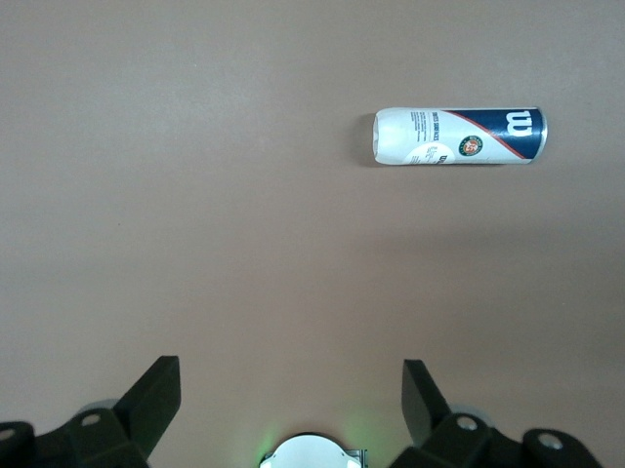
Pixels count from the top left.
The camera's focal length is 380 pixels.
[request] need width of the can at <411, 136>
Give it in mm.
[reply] Just about 68 mm.
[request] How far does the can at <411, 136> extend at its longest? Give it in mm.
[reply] About 217 mm, I think.
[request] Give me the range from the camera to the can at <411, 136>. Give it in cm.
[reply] Depth: 48 cm.
